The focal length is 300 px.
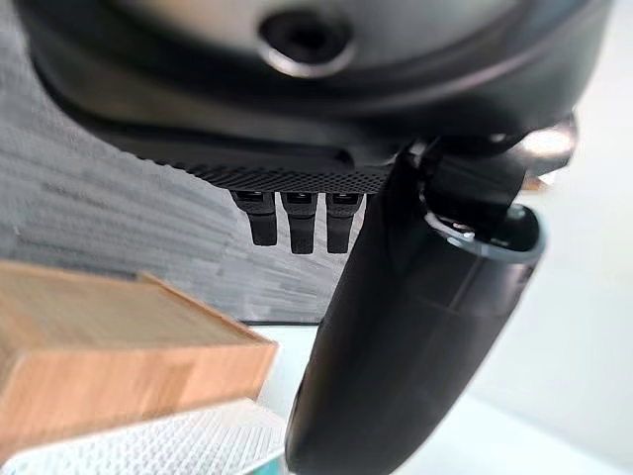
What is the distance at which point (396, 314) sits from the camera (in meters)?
0.063

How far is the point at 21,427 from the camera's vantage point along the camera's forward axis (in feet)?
0.808

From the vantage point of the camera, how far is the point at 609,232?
1.042 m

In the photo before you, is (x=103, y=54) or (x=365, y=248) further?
(x=365, y=248)

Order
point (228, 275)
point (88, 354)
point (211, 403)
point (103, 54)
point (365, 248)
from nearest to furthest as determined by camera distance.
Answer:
point (103, 54)
point (365, 248)
point (88, 354)
point (211, 403)
point (228, 275)

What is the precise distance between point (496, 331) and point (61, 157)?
76.2cm

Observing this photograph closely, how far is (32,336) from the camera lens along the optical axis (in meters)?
0.282

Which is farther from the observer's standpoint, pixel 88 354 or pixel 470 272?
pixel 88 354

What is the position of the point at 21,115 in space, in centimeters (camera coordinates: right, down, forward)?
(-52.6, -22.7, 50.2)

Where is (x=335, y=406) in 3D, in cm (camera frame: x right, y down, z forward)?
(0.1, 3.9, 7.5)

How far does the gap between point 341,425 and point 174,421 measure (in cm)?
38.9

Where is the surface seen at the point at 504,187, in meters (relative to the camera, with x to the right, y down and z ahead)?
(0.035, -0.012, 0.060)

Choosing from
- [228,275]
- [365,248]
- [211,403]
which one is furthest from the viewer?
[228,275]

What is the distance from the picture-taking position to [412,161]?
64mm

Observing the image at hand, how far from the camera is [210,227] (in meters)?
0.883

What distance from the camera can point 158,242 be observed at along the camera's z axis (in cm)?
76.9

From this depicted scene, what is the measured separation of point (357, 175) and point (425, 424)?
0.213 ft

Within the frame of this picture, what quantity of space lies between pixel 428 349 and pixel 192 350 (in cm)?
38.3

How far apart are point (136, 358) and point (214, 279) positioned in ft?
2.162

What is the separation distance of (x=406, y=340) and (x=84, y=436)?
0.380 meters

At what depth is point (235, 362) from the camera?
1.493ft

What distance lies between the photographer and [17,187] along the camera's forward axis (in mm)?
524

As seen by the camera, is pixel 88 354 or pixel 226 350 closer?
pixel 88 354
